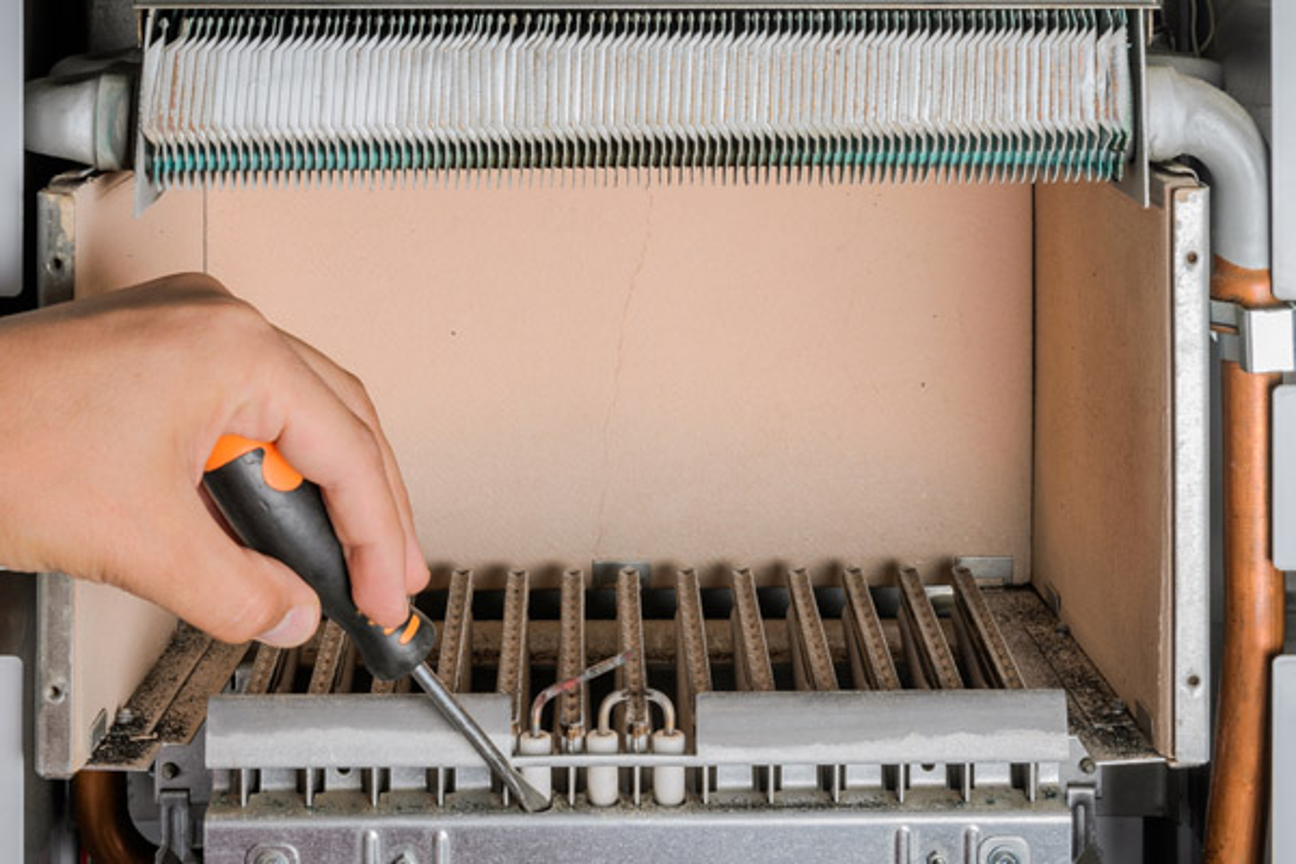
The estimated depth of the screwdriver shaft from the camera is 756 mm.
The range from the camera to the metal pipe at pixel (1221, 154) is 756 mm.
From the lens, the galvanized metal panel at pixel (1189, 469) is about 759 mm away.
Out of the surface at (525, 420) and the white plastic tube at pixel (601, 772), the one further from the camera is the surface at (525, 420).
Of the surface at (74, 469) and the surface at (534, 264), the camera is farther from the surface at (534, 264).
